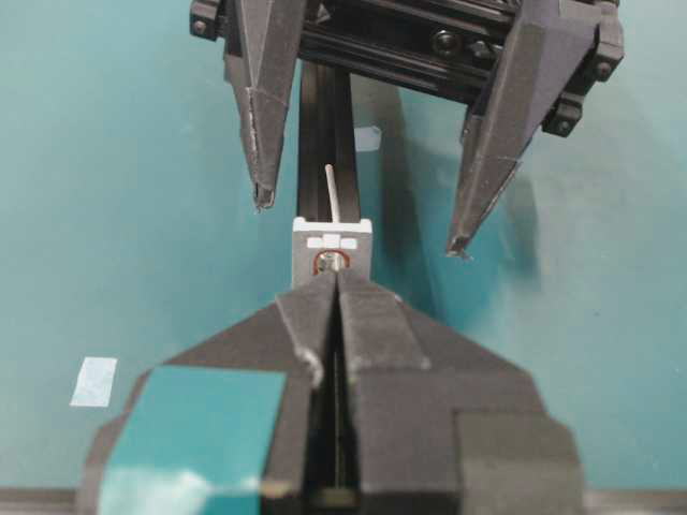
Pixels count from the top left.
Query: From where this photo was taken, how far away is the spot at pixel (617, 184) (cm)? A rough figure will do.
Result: 29 centimetres.
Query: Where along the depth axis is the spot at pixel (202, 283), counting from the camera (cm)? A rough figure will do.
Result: About 24 centimetres from the camera.
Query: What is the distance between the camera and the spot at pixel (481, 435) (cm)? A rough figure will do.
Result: Close to 8 centimetres.
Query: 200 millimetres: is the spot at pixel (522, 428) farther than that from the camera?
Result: No.
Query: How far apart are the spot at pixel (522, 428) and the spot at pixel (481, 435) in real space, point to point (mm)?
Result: Straight line: 5 millimetres.
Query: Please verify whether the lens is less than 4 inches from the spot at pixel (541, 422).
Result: Yes.
